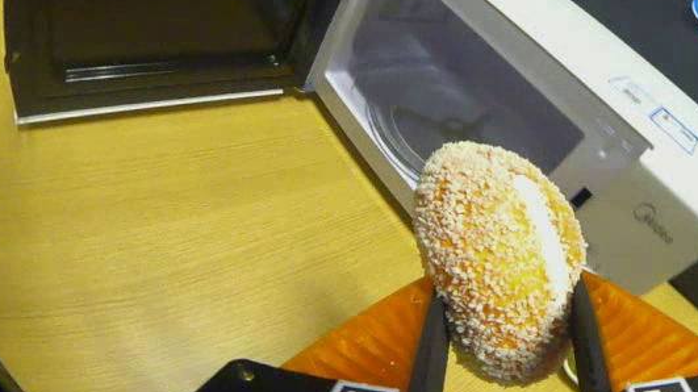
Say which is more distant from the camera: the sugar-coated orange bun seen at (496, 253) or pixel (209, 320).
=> Pixel (209, 320) sits farther back.
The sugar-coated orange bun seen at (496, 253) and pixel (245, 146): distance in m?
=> About 0.346 m.
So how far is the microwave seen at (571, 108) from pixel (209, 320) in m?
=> About 0.323 m.
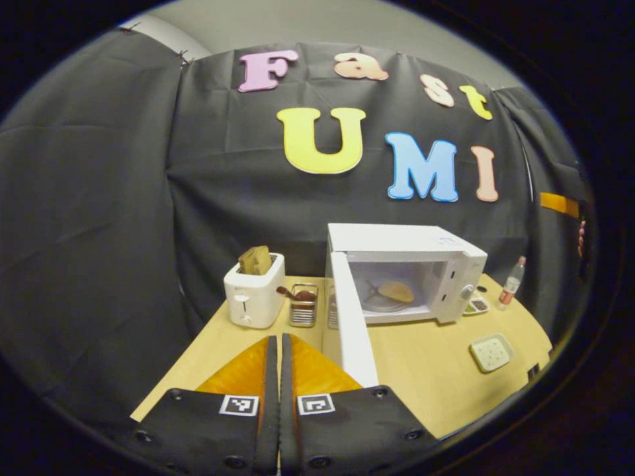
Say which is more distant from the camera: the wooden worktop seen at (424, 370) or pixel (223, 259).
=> Pixel (223, 259) sits farther back.
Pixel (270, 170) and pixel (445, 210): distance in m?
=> About 0.784 m.
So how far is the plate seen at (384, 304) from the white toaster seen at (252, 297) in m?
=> About 0.410 m.
